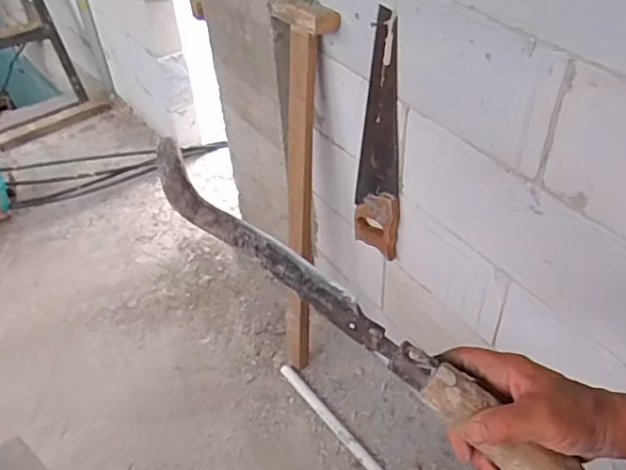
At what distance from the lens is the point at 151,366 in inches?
62.48

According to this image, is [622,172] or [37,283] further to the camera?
[37,283]

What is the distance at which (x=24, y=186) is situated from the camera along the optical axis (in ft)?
6.46

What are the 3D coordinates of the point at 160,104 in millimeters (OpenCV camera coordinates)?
(-549, -480, 2136)

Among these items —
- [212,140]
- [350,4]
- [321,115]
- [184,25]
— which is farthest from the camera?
[212,140]

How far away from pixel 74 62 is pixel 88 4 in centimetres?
42.4

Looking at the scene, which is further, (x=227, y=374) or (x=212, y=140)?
(x=212, y=140)

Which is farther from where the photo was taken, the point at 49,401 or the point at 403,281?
the point at 49,401

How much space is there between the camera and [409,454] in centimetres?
135.5

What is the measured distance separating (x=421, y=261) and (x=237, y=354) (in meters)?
0.67

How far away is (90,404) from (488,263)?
1.07 meters

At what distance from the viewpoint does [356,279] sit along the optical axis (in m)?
1.47

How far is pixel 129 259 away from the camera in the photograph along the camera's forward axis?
1.88 meters

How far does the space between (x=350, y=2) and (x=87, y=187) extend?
140.0cm

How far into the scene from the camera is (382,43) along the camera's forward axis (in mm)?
928

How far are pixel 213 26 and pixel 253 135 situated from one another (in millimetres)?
268

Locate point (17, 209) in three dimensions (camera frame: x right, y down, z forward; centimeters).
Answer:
(-94.0, -8.6, 194.6)

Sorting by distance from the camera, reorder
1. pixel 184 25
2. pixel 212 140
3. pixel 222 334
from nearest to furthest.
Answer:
pixel 222 334, pixel 184 25, pixel 212 140

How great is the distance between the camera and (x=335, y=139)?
1.21 metres

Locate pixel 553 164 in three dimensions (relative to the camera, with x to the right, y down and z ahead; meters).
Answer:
(0.327, -0.096, 0.750)

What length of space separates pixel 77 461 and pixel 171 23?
129.5cm

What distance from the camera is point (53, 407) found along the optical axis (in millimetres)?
1482

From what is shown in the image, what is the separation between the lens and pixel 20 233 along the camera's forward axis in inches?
76.48
